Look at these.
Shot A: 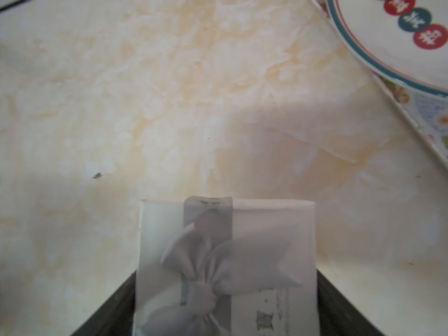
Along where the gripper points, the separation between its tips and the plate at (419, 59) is 8 centimeters.
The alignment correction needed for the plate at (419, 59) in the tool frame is 13 centimeters to the right and 9 centimeters up.
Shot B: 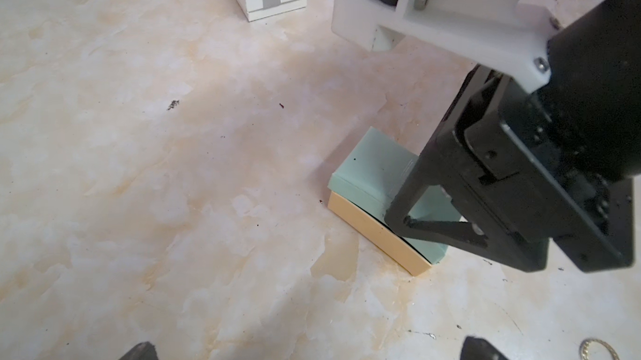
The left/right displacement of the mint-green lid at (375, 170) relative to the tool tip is 4 centimeters to the right.
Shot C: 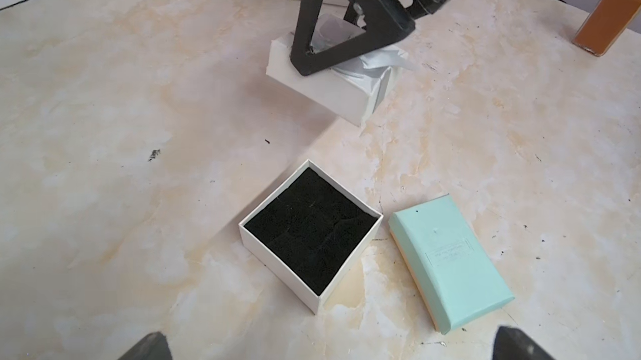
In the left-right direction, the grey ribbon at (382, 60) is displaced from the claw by 3 centimeters to the right.
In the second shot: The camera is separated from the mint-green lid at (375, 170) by 20 centimeters.
